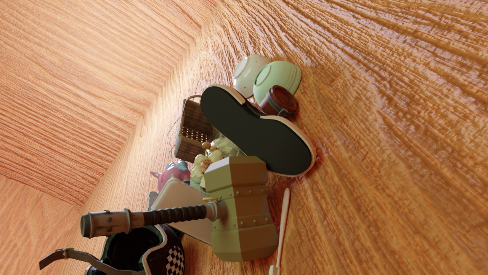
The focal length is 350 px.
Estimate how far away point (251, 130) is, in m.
0.700
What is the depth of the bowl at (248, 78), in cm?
114.3
